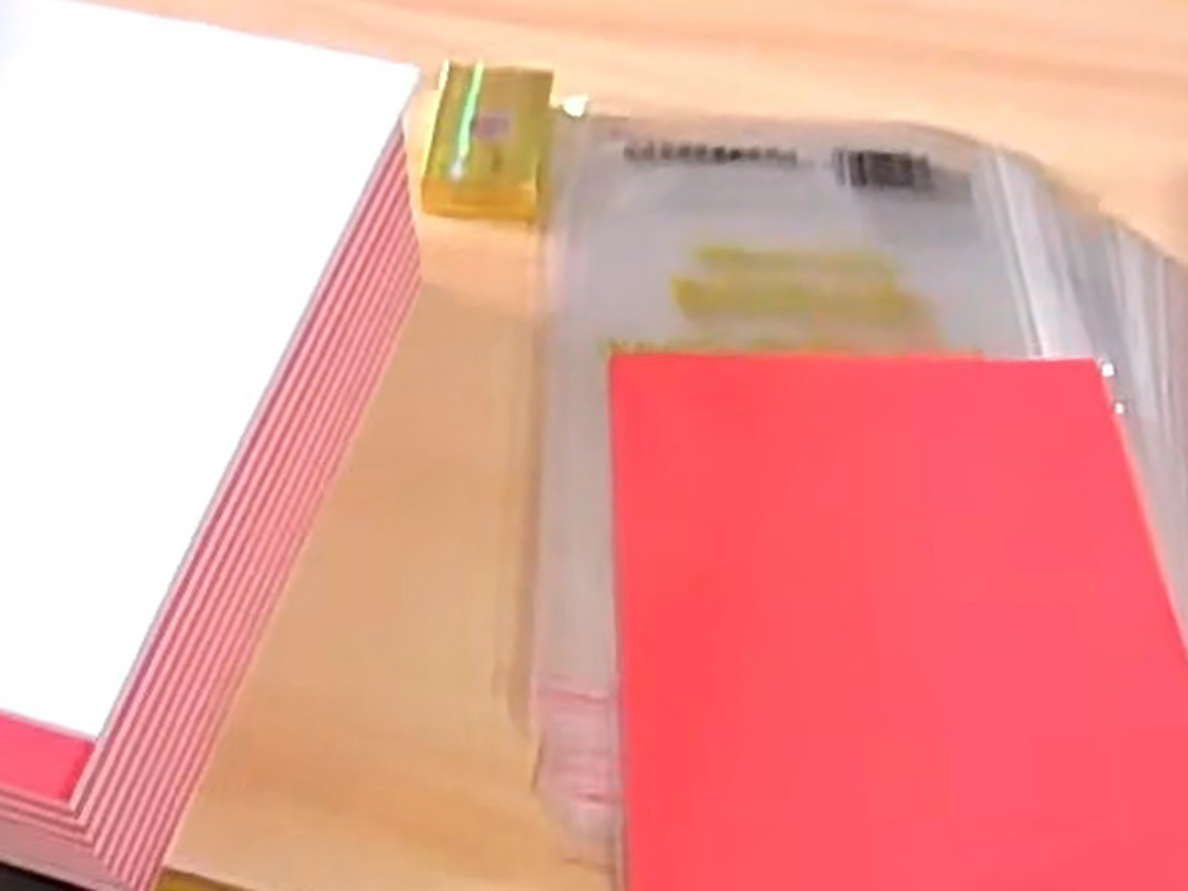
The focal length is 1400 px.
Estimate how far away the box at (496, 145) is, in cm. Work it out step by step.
Edges: (485, 65), (485, 222)
True size ≈ 7.7 cm
Size in pixels = 222 - 65 = 157 px
Depth = focal length · true size / size in pixels = 1400 · 7.7 / 157 = 68.7 cm
